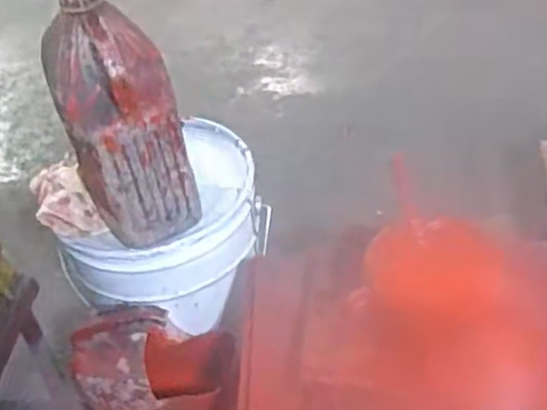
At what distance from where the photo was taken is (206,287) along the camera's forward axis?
0.929 m

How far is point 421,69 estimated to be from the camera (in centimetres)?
162.4

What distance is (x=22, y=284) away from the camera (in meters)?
1.020

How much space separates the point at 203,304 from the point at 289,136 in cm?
64.2

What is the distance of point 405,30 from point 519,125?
0.407 metres

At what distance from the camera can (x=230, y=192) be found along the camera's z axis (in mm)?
890

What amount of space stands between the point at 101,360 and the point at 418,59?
1126mm

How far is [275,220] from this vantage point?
1.340m

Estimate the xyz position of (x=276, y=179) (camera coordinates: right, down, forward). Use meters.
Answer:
(0.007, -0.050, 1.416)

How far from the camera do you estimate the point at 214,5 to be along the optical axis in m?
1.952

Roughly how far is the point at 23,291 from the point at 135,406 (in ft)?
0.942

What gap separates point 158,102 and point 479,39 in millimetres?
1201

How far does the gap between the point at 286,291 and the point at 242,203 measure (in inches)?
5.50

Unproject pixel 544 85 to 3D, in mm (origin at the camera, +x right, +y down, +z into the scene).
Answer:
(631, -277, 1587)

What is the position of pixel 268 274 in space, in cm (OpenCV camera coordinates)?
(-0.6, 8.8, 84.2)

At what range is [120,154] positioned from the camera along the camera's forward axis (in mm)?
726

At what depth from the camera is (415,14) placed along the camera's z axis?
1743 mm

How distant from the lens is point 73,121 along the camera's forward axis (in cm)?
72.7
